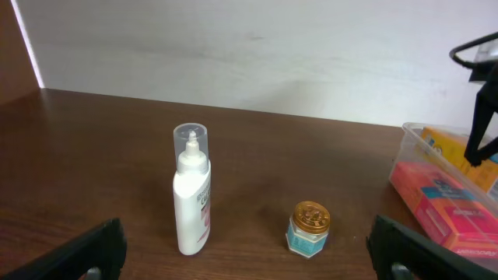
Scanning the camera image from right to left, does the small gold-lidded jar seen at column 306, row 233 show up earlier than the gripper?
Yes.
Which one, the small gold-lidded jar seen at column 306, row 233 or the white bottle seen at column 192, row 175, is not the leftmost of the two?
The small gold-lidded jar.
